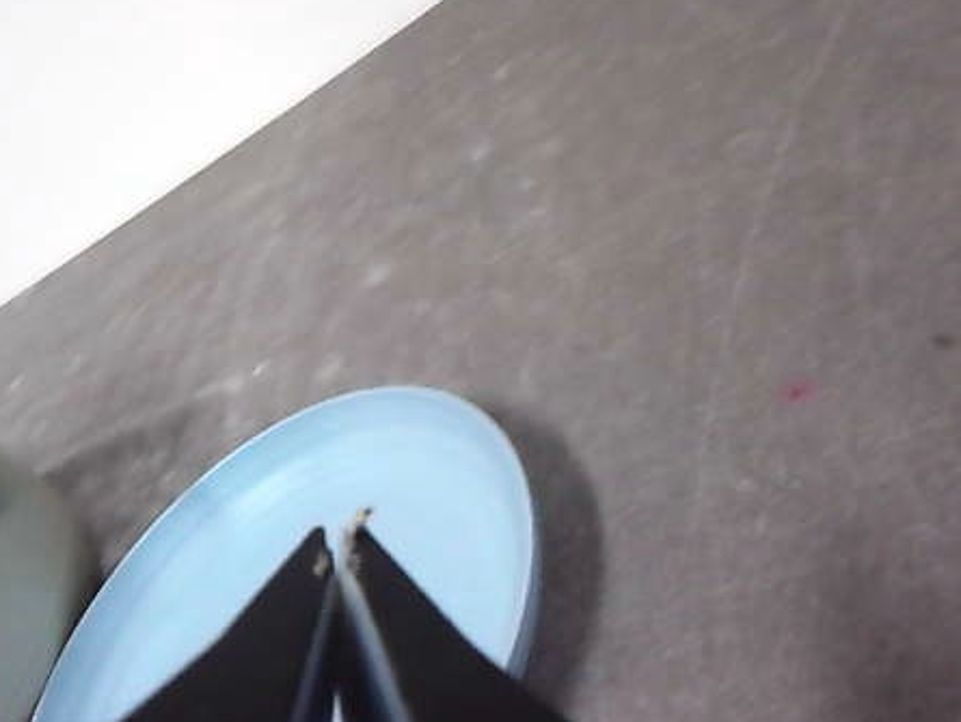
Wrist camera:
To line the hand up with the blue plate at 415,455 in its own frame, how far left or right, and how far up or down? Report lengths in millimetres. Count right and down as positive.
28, 81

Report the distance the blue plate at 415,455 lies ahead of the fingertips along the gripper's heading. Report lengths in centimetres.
19.3

